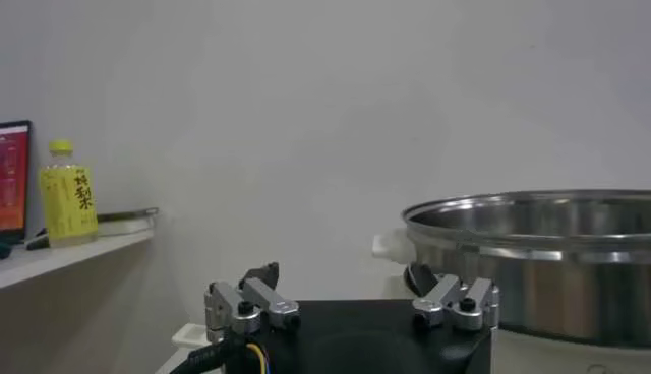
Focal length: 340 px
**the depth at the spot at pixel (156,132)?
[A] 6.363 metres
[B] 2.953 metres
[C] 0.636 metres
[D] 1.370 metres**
C

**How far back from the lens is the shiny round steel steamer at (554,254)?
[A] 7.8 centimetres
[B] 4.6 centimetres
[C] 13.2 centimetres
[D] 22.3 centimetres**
D

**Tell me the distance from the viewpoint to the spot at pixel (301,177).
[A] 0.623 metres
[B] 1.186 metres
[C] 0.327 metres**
A

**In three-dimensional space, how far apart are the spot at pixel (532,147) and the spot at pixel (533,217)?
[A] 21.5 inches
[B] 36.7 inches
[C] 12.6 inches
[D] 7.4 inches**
D

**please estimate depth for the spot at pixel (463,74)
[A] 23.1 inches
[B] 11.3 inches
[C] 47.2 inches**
A

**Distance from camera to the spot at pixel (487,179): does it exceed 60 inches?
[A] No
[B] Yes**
A

